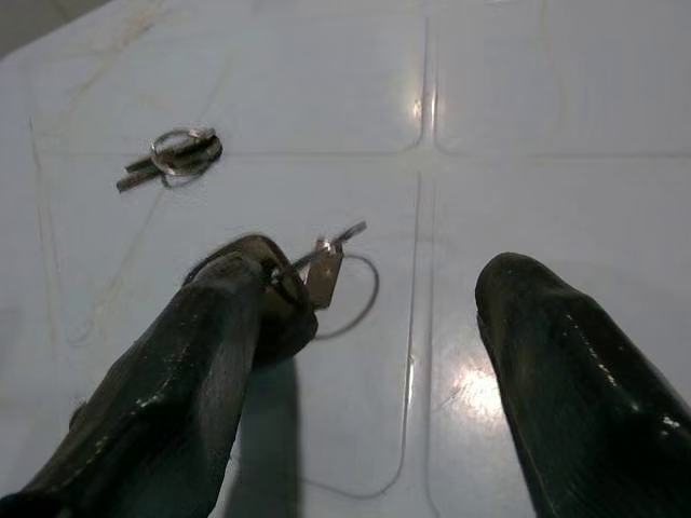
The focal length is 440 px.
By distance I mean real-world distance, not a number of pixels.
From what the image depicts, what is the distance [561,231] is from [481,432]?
0.059 meters

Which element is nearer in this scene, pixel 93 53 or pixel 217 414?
pixel 217 414

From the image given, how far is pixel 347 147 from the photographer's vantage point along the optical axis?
0.169 m

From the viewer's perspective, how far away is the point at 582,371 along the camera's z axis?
0.211ft

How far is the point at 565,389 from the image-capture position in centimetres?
6.8

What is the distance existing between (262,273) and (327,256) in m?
0.028

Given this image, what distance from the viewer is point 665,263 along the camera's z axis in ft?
0.343

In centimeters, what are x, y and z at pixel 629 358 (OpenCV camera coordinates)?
(4.1, 1.5, 6.3)

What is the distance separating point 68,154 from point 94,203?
0.061 meters

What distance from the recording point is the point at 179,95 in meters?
0.241

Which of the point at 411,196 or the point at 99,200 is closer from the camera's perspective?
the point at 411,196

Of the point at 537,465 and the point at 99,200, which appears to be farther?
the point at 99,200

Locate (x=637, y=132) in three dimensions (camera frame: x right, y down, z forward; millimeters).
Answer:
(90, -37, 135)

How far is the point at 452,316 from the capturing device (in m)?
0.111

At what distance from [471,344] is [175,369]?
6.9 cm

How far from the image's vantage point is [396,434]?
9.6cm

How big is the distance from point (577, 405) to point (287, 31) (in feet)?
0.826

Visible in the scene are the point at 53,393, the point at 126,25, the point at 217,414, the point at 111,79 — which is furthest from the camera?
the point at 126,25

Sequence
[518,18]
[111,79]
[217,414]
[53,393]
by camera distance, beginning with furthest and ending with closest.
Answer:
[111,79]
[518,18]
[53,393]
[217,414]

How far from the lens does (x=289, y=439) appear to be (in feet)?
0.337

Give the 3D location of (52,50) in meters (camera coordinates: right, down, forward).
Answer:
(-0.246, -0.172, 0.373)

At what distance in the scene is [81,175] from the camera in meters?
0.214

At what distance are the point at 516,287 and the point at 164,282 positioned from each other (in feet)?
0.365
